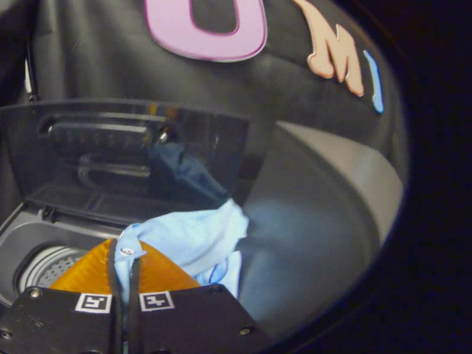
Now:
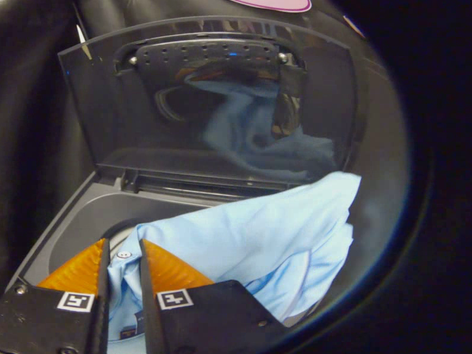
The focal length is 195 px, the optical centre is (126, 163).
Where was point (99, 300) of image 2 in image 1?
on the gripper
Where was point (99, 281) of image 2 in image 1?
on the gripper
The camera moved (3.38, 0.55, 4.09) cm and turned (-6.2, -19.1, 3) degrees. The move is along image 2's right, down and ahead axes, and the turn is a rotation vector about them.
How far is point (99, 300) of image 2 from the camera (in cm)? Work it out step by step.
In image 1: it moves with the camera, so can't triangulate
Depth ≈ 6.6 cm
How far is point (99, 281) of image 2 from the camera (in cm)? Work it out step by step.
In image 1: it moves with the camera, so can't triangulate
Depth ≈ 8.3 cm
